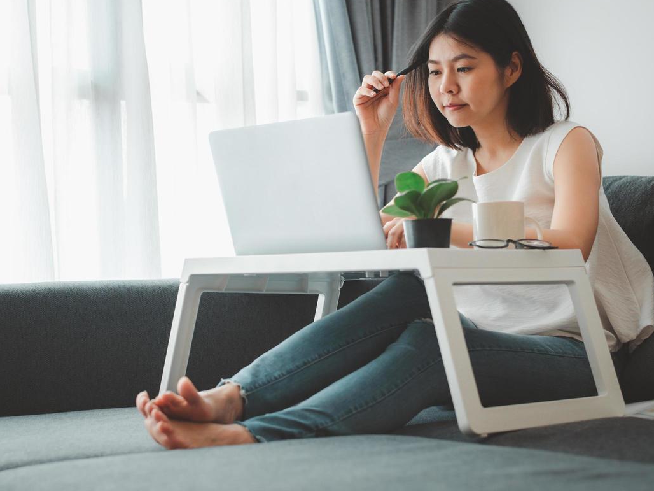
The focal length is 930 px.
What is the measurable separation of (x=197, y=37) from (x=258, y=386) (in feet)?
5.25

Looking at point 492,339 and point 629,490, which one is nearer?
point 629,490

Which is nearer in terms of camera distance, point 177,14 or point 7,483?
point 7,483

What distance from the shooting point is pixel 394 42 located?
294cm

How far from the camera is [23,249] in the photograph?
2.29 metres

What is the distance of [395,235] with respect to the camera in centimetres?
152

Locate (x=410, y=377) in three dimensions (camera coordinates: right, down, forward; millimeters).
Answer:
(116, 183, 1302)

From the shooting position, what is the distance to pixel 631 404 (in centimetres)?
149

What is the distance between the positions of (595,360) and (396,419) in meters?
0.30

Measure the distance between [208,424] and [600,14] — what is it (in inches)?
70.2

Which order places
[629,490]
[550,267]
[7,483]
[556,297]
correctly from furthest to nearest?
[556,297] → [550,267] → [7,483] → [629,490]

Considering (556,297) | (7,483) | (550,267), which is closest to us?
(7,483)

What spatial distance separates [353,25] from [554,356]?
1.69 metres

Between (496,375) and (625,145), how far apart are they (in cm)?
126

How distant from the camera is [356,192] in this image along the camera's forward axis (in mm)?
1277

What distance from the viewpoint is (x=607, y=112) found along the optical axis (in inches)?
97.6

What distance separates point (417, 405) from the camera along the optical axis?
132cm

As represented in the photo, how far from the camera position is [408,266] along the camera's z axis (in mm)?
1178

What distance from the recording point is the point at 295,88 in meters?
2.84

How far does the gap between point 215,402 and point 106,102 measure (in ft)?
4.70

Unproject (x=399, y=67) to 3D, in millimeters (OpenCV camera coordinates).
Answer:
(226, -559, 2928)

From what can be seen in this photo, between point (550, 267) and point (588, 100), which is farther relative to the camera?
point (588, 100)

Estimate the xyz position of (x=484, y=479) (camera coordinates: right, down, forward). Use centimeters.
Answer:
(15, 22, 90)
